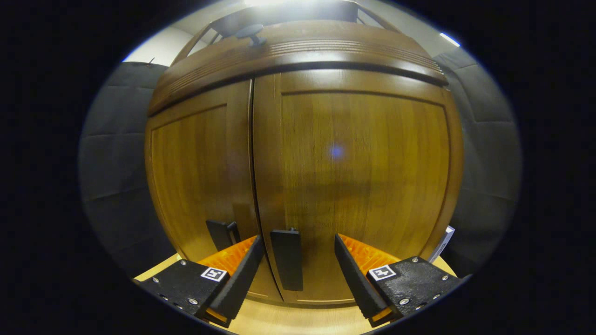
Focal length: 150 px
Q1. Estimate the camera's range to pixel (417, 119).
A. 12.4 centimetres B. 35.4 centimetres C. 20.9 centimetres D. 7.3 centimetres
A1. A

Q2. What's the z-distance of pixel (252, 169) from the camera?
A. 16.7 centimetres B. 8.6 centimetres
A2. A

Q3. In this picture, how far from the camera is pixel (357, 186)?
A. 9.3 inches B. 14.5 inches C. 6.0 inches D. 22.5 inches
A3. C

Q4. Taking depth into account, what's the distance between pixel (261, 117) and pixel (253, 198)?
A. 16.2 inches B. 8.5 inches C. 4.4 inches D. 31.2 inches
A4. C

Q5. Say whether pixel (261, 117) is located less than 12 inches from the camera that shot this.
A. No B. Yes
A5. B

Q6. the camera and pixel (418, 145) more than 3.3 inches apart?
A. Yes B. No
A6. A

